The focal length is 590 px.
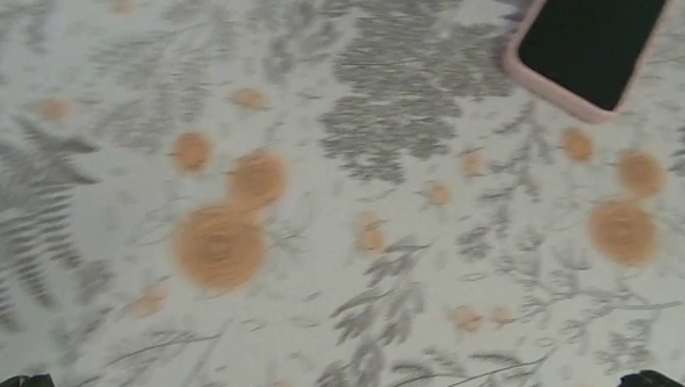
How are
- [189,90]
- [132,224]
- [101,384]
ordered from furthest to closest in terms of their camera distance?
[189,90]
[132,224]
[101,384]

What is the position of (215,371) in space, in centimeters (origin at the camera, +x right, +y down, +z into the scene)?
(-6.0, 8.4, 27.4)

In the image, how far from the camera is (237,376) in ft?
0.901

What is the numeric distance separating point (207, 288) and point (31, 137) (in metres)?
0.126

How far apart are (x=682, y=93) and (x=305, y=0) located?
0.243m

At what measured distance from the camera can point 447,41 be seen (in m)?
0.365

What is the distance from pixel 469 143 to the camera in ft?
1.113

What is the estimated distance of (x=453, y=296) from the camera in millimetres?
303

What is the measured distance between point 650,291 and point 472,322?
0.102m

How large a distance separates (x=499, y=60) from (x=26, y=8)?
285mm

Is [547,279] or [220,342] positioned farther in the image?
[547,279]

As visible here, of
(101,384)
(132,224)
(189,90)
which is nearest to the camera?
(101,384)

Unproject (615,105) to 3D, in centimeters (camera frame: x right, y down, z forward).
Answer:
(16.0, -5.2, 34.9)

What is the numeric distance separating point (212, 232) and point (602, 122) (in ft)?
0.780

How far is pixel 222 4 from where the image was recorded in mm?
355

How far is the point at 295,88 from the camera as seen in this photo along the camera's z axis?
33.9cm

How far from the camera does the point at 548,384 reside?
292mm

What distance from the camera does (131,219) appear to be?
0.297m

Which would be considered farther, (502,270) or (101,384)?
(502,270)

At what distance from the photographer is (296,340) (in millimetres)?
285

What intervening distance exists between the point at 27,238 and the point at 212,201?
93 millimetres

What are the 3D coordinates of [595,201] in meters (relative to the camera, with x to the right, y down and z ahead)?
(0.142, 0.005, 0.335)
